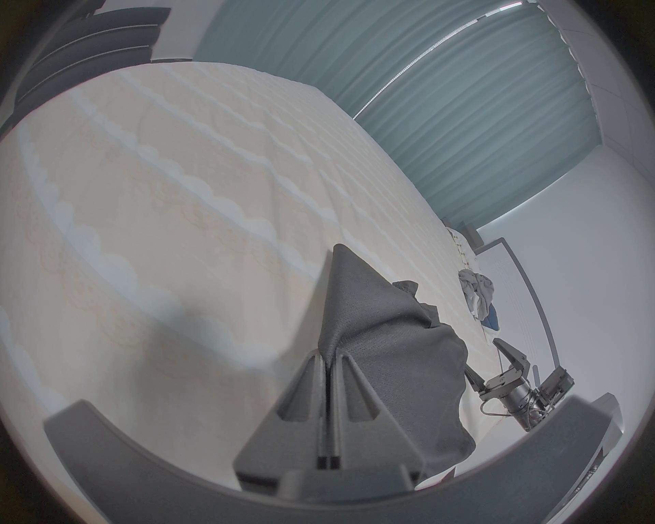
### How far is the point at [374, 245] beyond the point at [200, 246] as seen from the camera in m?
Roughly 0.147 metres.

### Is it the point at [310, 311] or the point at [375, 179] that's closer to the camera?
The point at [310, 311].

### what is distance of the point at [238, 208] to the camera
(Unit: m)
Roughly 0.117 metres.

